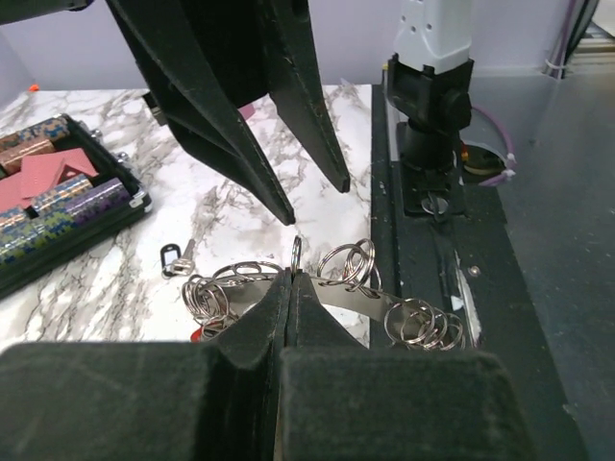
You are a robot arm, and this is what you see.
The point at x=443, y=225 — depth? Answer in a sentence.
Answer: The point at x=443, y=225 sits about 42.8 cm away.
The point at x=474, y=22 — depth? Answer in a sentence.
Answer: The point at x=474, y=22 sits about 63.2 cm away.
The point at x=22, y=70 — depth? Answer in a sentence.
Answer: The point at x=22, y=70 sits about 77.6 cm away.
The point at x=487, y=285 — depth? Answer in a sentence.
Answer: The point at x=487, y=285 sits about 36.7 cm away.
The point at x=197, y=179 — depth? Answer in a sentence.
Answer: The point at x=197, y=179 sits about 52.2 cm away.
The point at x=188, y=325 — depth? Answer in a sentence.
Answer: The point at x=188, y=325 sits about 36.3 cm away.
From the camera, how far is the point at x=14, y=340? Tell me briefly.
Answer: Somewhere near 36.3 cm.
